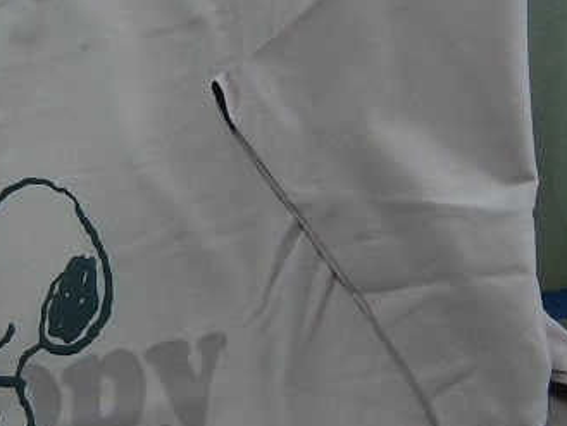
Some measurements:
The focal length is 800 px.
Say which is nearer to the lens: pixel x=409, y=333 or pixel x=87, y=16. Pixel x=409, y=333.
What is the true 3D distance from pixel x=35, y=302 to pixel x=409, y=333? Approximately 0.160 m.
Has pixel x=97, y=25 got more than 0.2 m of space between it and the camera? True or false? True.
Tell me how far it is between pixel x=87, y=16 and pixel x=262, y=299. Approximately 0.152 m.
How far does pixel x=443, y=278 lie from the point of view of this shot? Approximately 0.271 m.
In this picture, how far from the camera is pixel x=35, y=302? Approximately 0.336 m.
What is the true 3D distance from pixel x=97, y=25 to pixel x=443, y=278? Approximately 0.189 m.
